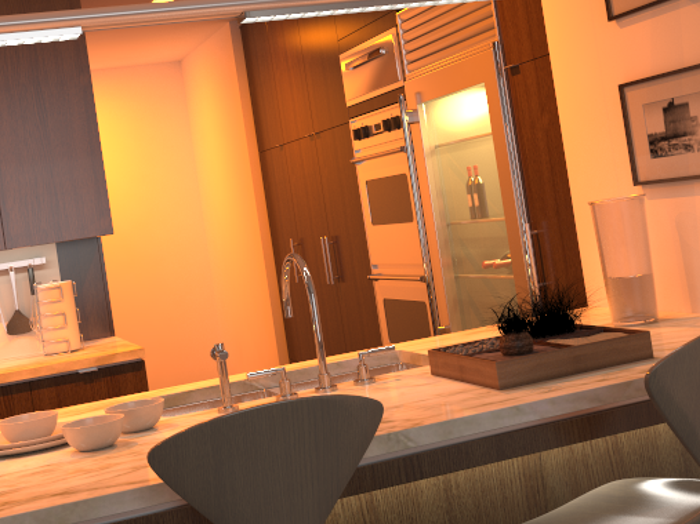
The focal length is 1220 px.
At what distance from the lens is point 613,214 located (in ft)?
10.8

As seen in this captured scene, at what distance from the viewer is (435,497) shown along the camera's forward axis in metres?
2.72

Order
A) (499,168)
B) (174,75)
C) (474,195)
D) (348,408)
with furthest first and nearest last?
(174,75) → (474,195) → (499,168) → (348,408)

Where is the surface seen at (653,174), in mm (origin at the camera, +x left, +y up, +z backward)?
(-860, 249, -3454)

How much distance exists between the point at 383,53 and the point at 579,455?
2857 mm

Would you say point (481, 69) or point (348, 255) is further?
point (348, 255)

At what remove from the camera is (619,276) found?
332 centimetres

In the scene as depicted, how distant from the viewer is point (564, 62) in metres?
3.85

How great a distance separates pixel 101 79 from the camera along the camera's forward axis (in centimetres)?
892

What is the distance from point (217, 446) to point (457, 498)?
2.75 feet

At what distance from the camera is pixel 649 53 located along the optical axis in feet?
11.1

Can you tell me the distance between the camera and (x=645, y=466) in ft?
9.49

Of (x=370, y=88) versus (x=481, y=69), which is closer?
(x=481, y=69)

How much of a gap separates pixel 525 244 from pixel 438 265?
81 cm

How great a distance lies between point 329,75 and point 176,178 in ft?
10.6

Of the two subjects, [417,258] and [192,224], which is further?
[192,224]

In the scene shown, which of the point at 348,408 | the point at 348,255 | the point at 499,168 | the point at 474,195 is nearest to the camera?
the point at 348,408

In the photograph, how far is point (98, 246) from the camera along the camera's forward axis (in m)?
5.56

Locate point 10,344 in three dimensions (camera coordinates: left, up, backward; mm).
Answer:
(1462, -351, -5315)

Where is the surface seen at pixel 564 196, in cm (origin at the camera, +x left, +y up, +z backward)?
(-71, 22, -407)

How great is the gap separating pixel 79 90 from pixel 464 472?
9.78 feet

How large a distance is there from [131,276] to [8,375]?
14.3 feet

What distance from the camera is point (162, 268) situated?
907 cm
